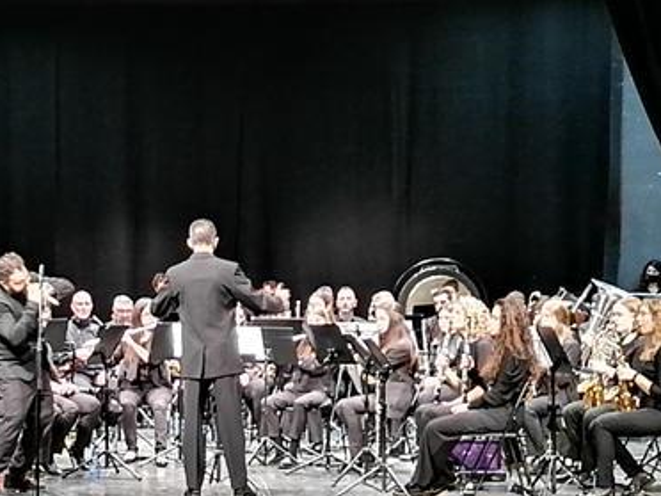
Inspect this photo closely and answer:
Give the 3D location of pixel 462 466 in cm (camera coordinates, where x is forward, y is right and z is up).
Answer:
(1036, 87, -145)

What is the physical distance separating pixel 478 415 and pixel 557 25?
22.7 feet

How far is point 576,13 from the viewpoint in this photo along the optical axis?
15.4 m

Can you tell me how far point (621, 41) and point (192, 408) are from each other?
4686mm

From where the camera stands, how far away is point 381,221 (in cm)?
1533

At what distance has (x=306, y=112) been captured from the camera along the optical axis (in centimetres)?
1534

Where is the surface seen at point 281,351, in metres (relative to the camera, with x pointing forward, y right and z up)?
(10.25, -0.33, -0.68)

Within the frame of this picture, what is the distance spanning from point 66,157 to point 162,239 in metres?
1.26

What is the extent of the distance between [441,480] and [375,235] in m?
6.05

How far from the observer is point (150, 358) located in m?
10.2

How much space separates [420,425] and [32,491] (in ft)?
7.93

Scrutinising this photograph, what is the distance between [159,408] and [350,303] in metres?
1.88

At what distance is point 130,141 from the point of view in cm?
1524

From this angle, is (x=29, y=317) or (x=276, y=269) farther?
(x=276, y=269)

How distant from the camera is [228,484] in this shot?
387 inches

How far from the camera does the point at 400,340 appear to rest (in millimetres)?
10368

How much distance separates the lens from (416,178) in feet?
50.4

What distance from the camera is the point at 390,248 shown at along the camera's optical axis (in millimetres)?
15312

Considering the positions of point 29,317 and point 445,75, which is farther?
point 445,75

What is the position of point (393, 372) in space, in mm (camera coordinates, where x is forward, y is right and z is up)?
(10463, 417, -838)
